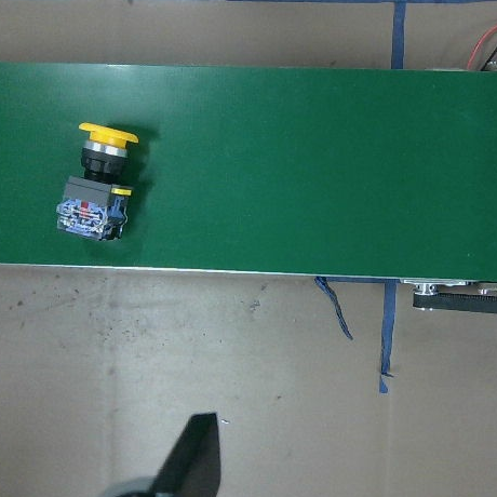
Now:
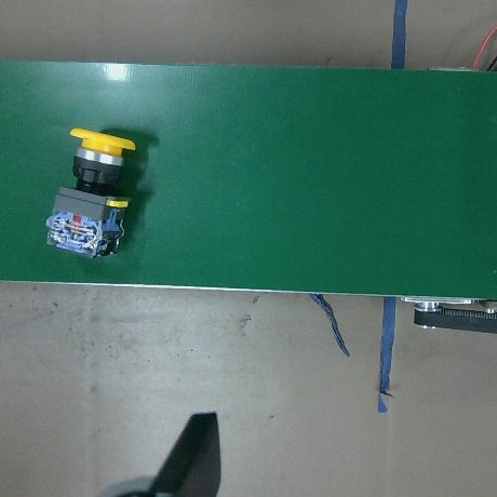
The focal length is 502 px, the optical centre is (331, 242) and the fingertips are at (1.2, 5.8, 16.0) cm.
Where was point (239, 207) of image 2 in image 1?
[234, 196]
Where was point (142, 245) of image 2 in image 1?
[143, 231]
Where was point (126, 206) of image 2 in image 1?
[130, 195]
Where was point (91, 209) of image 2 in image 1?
[97, 195]
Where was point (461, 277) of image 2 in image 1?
[455, 259]
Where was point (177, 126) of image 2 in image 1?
[176, 122]
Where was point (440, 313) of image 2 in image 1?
[437, 297]
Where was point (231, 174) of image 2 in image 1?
[227, 165]
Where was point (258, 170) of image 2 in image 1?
[252, 161]
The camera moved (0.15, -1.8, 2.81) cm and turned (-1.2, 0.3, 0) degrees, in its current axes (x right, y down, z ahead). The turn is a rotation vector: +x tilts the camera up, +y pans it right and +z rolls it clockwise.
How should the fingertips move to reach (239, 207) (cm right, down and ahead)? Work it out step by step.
In image 1: (234, 196)
Lens distortion: small
With the camera's turn undone = (234, 196) rotated by (1.2, -0.3, 0) degrees = (231, 185)
Disparity in y = 185 - 207 = -22 px
Pixels from centre = 185 - 242 = -57 px
Depth = (focal length × move down - pixels from centre × move ahead) / disparity = (502 × (-1.8) - (-57) × 2.81) / (-22) = (-903.6 - (-160.17)) / (-22) = -743.43 / (-22) = 33.8 cm
Right of the camera = (x - centre x) × depth / focal length = (239 - 331) × 33.8 / 502 = -6.2 cm
Down from the camera = (y - centre y) × depth / focal length = (207 - 242) × 33.8 / 502 = -2.4 cm
Offset = (right, down, depth) - fingertips = (-6.2, -2.4, 33.8) - (1.2, 5.8, 16.0) = (-7.4, -8.2, 17.8) cm
If I closed now, would that point be between the fingertips? no
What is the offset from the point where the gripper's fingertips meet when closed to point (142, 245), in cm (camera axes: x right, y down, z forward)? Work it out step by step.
In image 1: (143, 231)
Lens distortion: small
With the camera's turn undone = (143, 231) rotated by (1.2, -0.3, 0) degrees = (140, 220)
Disparity in y = 220 - 245 = -25 px
Pixels from centre = 220 - 242 = -22 px
Depth = (focal length × move down - pixels from centre × move ahead) / disparity = (502 × (-1.8) - (-22) × 2.81) / (-25) = (-903.6 - (-61.82)) / (-25) = -841.78 / (-25) = 33.7 cm
Right of the camera = (x - centre x) × depth / focal length = (142 - 331) × 33.7 / 502 = -12.7 cm
Down from the camera = (y - centre y) × depth / focal length = (245 - 242) × 33.7 / 502 = 0.2 cm
Offset = (right, down, depth) - fingertips = (-12.7, 0.2, 33.7) - (1.2, 5.8, 16.0) = (-13.9, -5.6, 17.7) cm
If I closed now, would that point be between the fingertips? no
